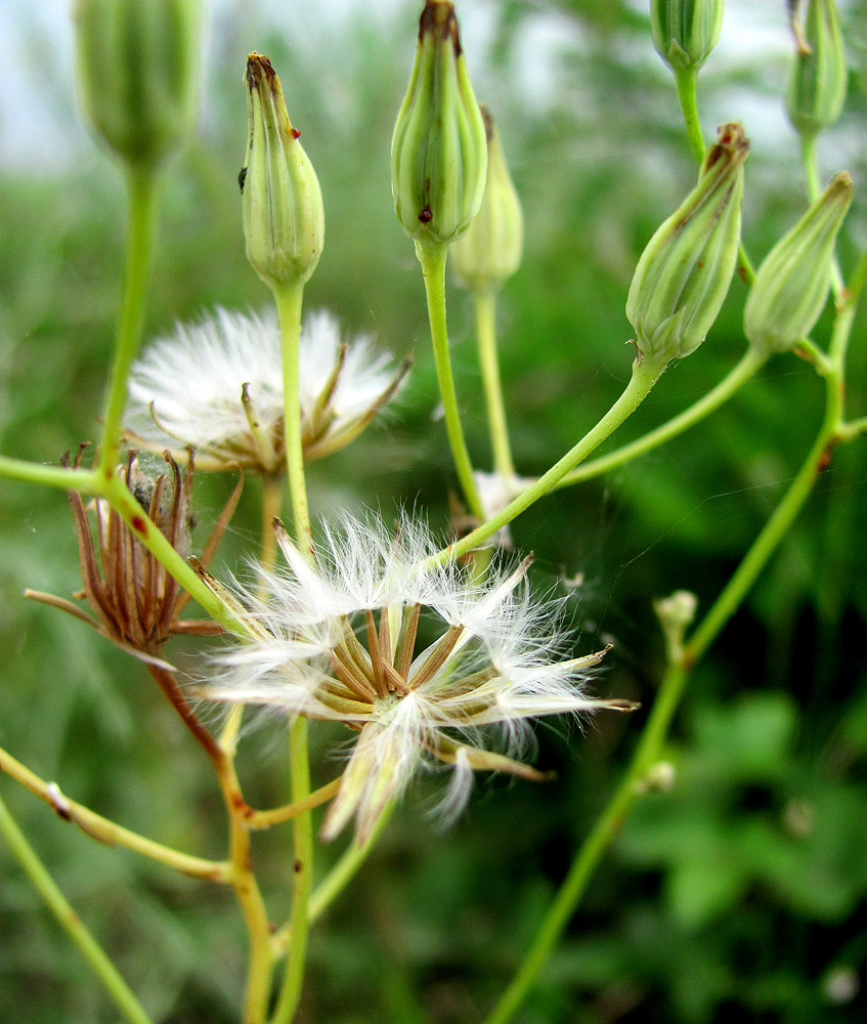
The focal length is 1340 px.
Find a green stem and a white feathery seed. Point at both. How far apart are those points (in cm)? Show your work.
Green stem: at (130, 305), depth ≈ 5.5 cm
White feathery seed: at (397, 674), depth ≈ 7.1 cm
Offset across the image ≈ 2.0 cm
Depth offset = 7.1 - 5.5 = 1.6 cm
Distance = √(offset across the image² + depth offset²) = √(2.0² + 1.6²) = 2.6 cm
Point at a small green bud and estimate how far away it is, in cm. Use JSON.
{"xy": [690, 257], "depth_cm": 6.7}
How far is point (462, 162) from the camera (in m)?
0.068
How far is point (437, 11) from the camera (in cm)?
6.3
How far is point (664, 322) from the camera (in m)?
0.067
